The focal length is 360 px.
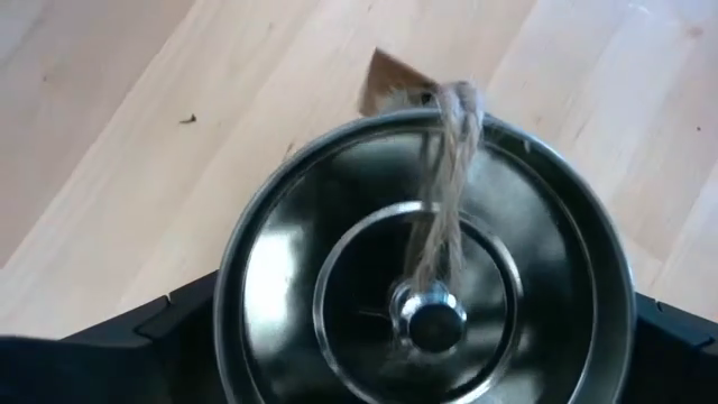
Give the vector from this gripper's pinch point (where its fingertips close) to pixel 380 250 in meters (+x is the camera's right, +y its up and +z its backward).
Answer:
(-0.006, 0.010, 0.034)

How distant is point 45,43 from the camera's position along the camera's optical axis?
0.159 m

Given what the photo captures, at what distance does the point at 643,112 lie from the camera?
0.671 ft

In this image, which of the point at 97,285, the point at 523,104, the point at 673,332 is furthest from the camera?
the point at 523,104

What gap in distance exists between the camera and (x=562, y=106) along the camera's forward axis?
0.645 feet

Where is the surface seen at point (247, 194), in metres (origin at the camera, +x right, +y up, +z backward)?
(-0.054, 0.005, -0.170)

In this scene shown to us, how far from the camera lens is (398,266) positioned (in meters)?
0.075

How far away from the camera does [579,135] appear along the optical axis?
0.198 m

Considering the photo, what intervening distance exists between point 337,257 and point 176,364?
34 mm

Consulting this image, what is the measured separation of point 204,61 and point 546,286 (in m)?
0.169

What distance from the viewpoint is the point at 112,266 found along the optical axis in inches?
6.32

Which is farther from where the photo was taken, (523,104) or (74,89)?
(523,104)

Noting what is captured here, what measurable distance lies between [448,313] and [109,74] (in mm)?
179

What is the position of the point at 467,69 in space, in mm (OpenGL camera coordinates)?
(55, 71, -189)

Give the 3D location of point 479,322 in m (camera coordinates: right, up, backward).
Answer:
(0.024, -0.024, -0.074)

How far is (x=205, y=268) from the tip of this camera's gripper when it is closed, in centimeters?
10.1

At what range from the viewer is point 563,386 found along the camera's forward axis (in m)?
0.073

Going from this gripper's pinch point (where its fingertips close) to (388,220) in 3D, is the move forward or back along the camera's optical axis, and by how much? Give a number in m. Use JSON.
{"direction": "back", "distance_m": 0.034}

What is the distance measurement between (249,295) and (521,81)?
0.182 m

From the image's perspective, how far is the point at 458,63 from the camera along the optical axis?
188mm

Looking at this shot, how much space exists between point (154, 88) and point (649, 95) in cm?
26.3

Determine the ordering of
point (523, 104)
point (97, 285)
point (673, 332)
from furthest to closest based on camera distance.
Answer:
1. point (523, 104)
2. point (97, 285)
3. point (673, 332)

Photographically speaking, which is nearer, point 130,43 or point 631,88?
point 130,43

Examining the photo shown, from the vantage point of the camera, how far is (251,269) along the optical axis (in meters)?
0.073

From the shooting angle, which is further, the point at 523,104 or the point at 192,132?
the point at 523,104

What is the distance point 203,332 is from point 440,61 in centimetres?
16.8

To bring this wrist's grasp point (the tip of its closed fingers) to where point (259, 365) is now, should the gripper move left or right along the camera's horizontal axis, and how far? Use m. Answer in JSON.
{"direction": "left", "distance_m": 0.031}
